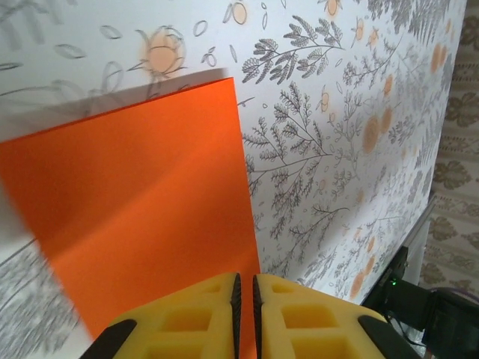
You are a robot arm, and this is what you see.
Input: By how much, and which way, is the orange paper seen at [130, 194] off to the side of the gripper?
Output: 4.7 centimetres to the left
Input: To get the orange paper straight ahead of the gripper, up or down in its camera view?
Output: up
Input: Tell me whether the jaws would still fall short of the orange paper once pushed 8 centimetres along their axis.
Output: no
